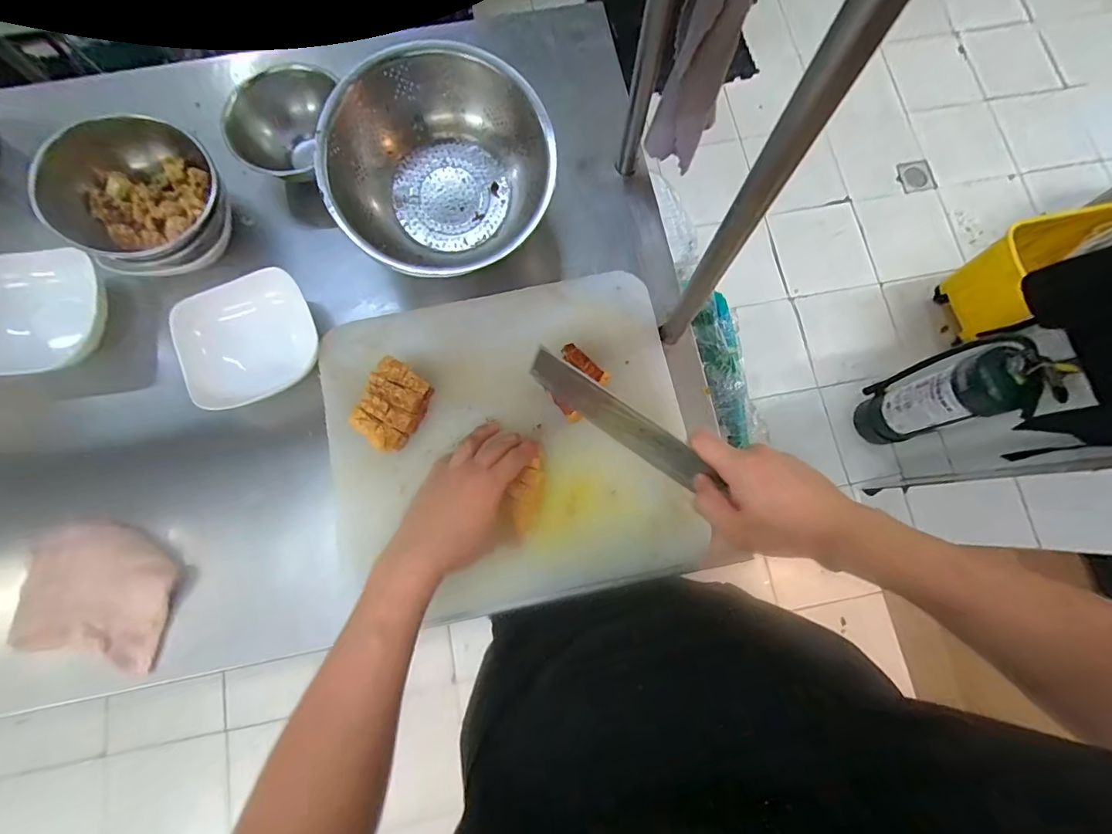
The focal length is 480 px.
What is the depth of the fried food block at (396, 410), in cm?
51.3
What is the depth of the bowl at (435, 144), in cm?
54.0
